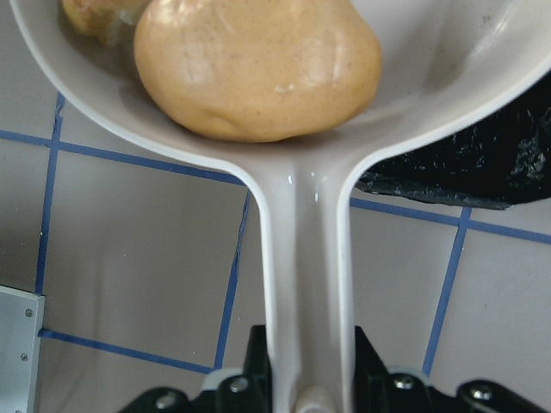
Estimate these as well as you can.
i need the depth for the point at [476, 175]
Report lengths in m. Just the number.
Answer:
0.347
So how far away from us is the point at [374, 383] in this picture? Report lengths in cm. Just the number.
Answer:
11.5
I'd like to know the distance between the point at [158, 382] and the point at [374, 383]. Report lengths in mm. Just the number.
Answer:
448
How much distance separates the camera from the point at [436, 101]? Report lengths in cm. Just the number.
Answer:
16.8
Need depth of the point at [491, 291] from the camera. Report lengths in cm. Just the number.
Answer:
43.4
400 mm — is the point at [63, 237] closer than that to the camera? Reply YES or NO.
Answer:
NO
